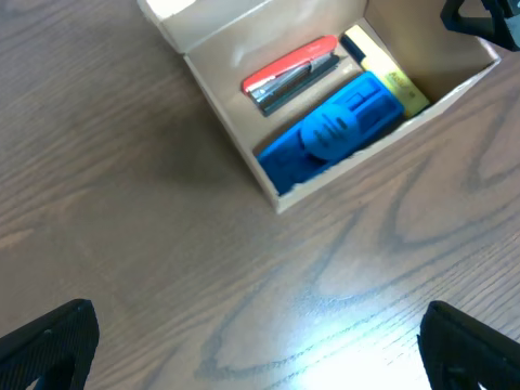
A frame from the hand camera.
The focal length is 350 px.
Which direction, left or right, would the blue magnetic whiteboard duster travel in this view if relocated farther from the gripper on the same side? right
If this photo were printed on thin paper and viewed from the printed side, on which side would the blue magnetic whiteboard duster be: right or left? right
